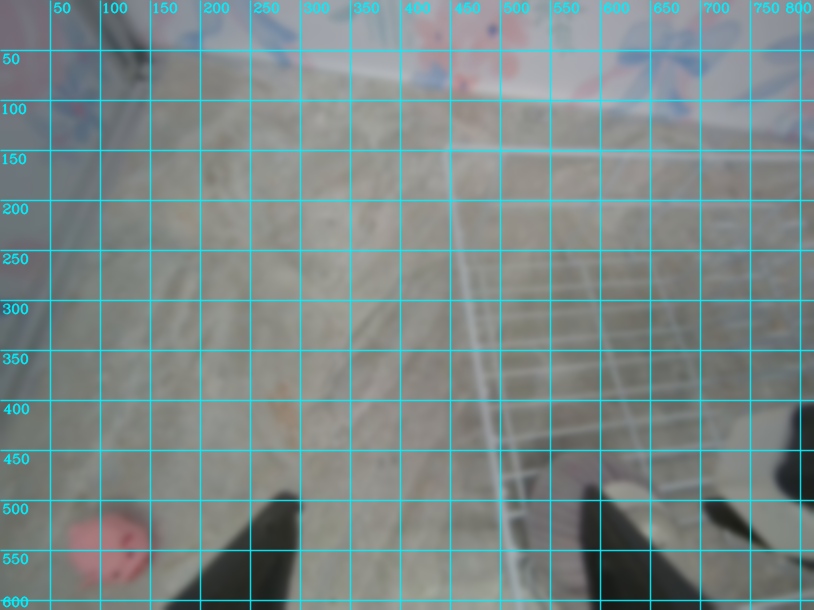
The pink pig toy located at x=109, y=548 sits 25.8 centimetres from the gripper's fingertips.
